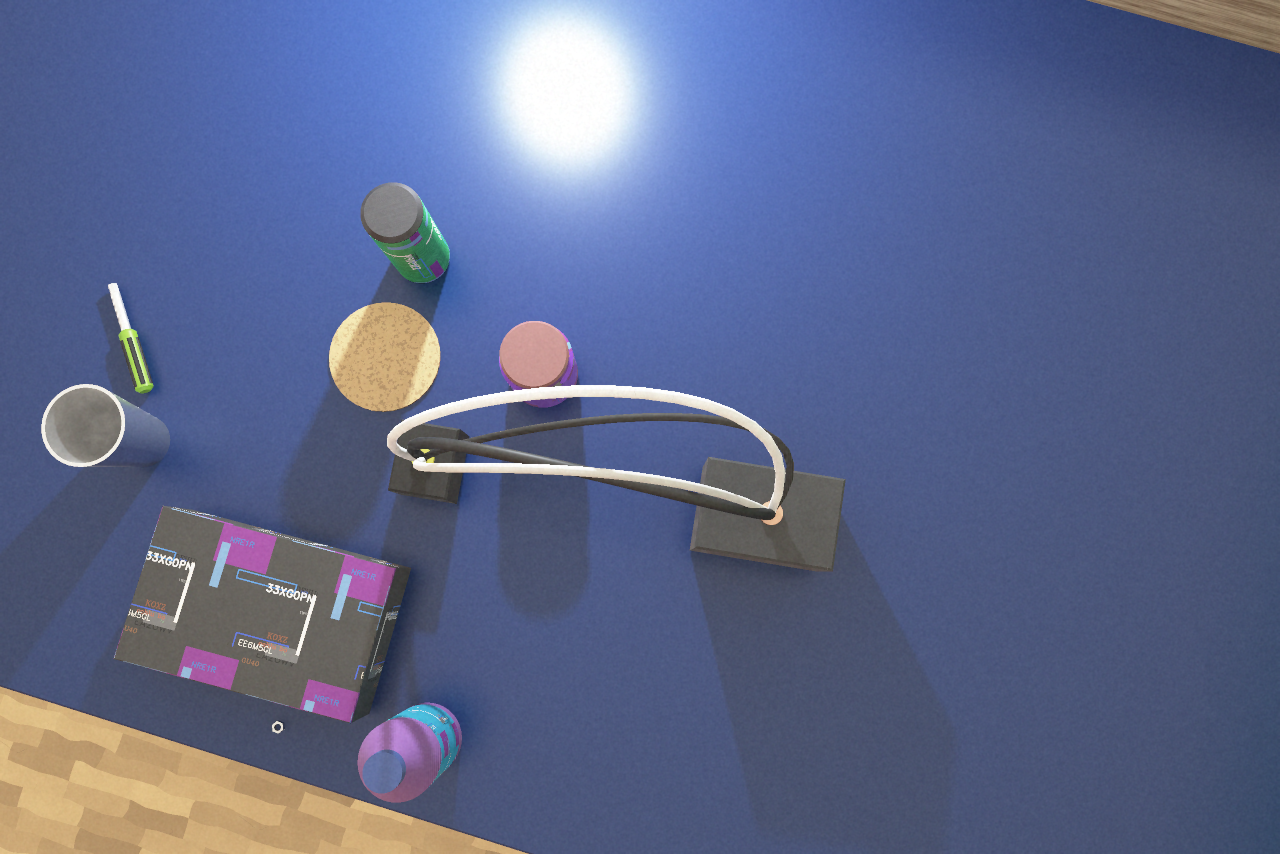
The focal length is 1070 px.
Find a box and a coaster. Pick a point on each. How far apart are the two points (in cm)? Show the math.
Box: pixel (263, 614), depth ≈ 91.7 cm
Coaster: pixel (384, 357), depth ≈ 100.9 cm
Gap in the image plane ≈ 24.1 cm
Depth gap = 100.9 − 91.7 = 9.2 cm
Straight-line distance = √(gap in the image plane² + depth gap²) = √(24.1² + 9.2²) = 25.8 cm
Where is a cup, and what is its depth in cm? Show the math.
Position in the image: (97, 429)
Opposite edges: (42, 425), (165, 425)
Size in the image = 165 − 42 = 123 px
Real size ≈ 10.2 cm
Depth = focal length × real size / size in the image = 1070 × 10.2 / 123 = 88.7 cm
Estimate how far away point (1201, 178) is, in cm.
103.4
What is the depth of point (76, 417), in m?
0.931
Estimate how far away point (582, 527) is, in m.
0.991
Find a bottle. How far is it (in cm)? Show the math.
Position in the image: (409, 752)
Opposite edges: (382, 724), (436, 778)
Size in the image = √((436 − 382)² + (778 − 724)²) = 76 px
Real size ≈ 6.0 cm
Depth = focal length × real size / size in the image = 1070 × 6.0 / 76 = 84.5 cm
